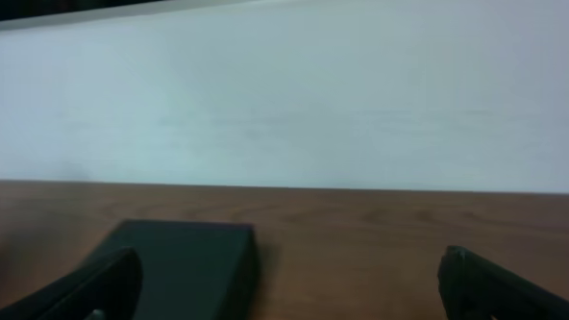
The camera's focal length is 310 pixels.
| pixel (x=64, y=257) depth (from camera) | 52.7 cm |
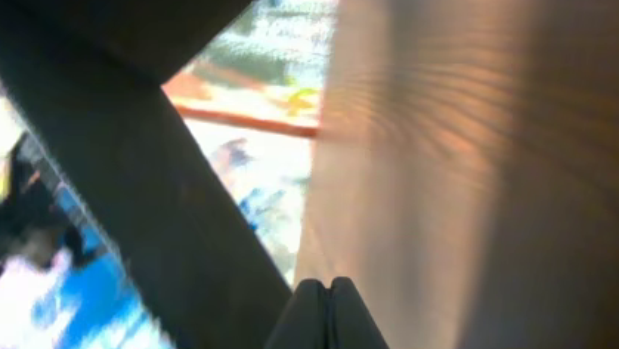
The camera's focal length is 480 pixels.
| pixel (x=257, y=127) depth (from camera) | 94.2 cm |
